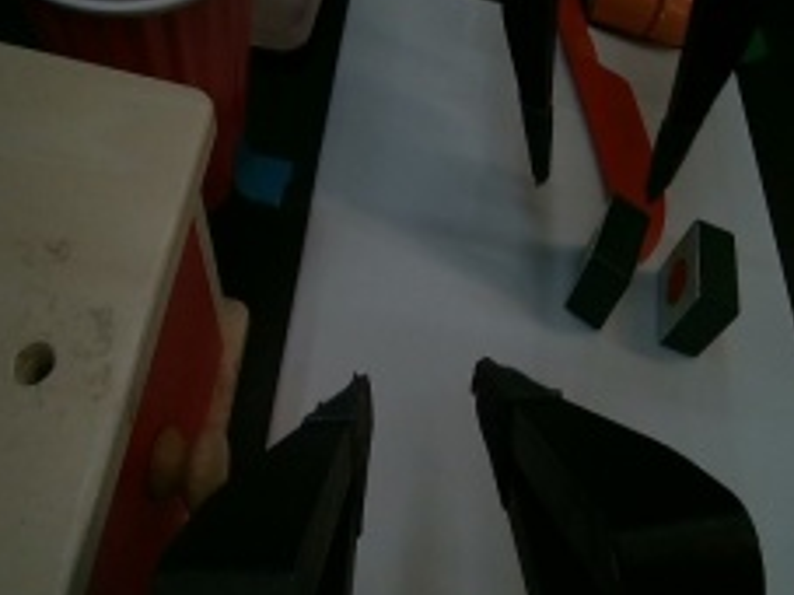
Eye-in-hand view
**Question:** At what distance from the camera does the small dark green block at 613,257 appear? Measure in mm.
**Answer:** 233 mm

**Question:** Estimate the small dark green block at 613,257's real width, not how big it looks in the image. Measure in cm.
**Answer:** 1.8 cm

